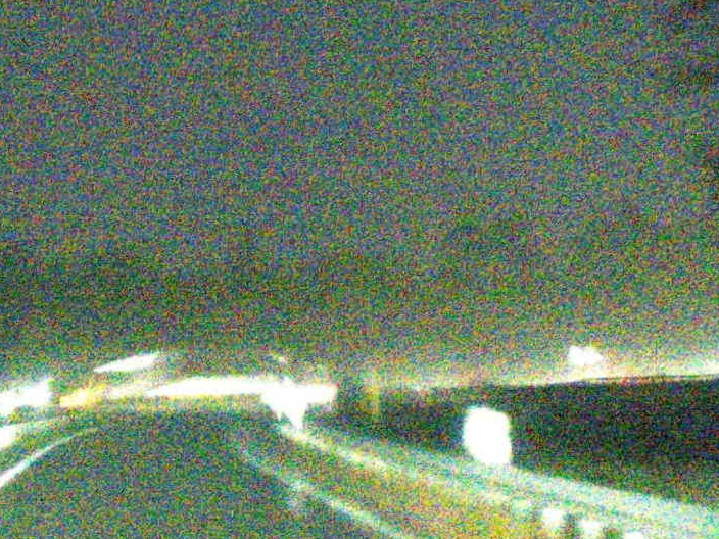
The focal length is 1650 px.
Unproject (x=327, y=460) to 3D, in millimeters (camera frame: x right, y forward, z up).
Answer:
(-604, 31018, -3425)

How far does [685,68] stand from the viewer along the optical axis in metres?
17.3

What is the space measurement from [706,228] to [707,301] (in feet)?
2.36

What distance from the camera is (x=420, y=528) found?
19242mm

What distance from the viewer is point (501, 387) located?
18943 mm

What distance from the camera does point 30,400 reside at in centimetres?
4151

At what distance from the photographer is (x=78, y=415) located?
2422 inches

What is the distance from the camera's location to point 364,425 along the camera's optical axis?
5307 cm

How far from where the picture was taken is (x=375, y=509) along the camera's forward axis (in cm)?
2248

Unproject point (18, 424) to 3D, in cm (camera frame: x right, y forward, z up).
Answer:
(-867, 4135, -376)

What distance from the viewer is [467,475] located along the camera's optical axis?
19310mm

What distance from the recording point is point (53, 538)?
17.3m

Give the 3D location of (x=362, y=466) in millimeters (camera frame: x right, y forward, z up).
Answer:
(34, 30327, -3447)
